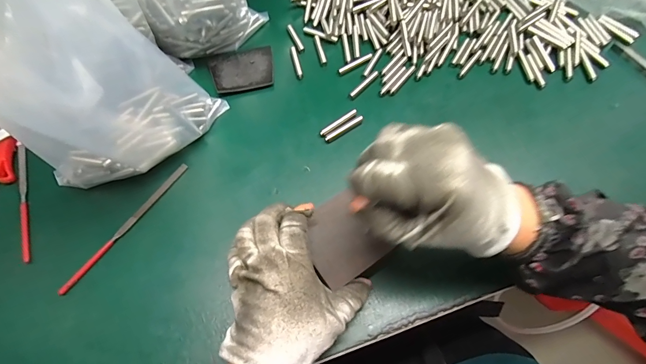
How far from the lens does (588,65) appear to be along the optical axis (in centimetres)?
41.1

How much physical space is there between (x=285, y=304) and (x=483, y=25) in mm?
417

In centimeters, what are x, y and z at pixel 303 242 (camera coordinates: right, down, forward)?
(-1.5, 4.8, 26.3)

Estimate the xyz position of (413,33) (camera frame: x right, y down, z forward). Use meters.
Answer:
(0.110, -0.181, 0.417)

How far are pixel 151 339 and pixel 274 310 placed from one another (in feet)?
0.41

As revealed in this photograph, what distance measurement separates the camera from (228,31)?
1.308 feet

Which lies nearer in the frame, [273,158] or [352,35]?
[273,158]

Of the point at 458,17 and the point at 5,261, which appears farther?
the point at 458,17

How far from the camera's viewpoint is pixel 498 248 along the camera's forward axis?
0.23 meters

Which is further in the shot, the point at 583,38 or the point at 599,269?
the point at 583,38

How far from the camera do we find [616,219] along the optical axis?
0.739 feet

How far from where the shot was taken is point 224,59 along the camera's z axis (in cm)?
42.0

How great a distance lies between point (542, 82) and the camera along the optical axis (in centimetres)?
39.8

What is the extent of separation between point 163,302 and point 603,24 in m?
0.60

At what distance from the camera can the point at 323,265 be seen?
0.917 feet

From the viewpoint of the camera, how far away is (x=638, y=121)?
37.9cm

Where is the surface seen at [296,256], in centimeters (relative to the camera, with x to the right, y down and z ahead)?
(-2.0, 5.6, 25.5)

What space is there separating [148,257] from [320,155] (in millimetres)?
193

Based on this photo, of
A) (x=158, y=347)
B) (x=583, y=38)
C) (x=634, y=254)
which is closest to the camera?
(x=634, y=254)

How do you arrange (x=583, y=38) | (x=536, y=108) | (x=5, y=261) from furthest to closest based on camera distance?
(x=583, y=38) → (x=536, y=108) → (x=5, y=261)

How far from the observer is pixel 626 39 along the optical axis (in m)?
0.43

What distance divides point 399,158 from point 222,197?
202mm

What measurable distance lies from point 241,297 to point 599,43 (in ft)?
1.65
